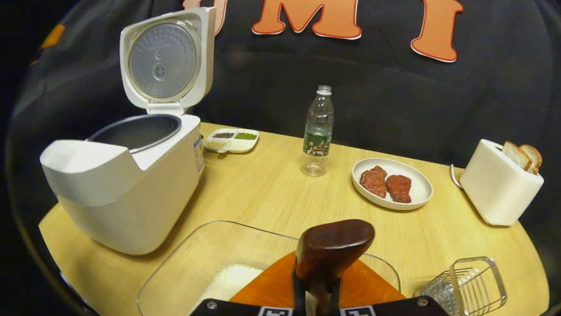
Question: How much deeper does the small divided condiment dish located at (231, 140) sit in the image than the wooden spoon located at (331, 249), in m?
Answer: 0.57 meters

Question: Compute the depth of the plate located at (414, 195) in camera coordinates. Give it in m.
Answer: 0.40 meters

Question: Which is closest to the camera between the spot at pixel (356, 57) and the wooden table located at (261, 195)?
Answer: the wooden table located at (261, 195)

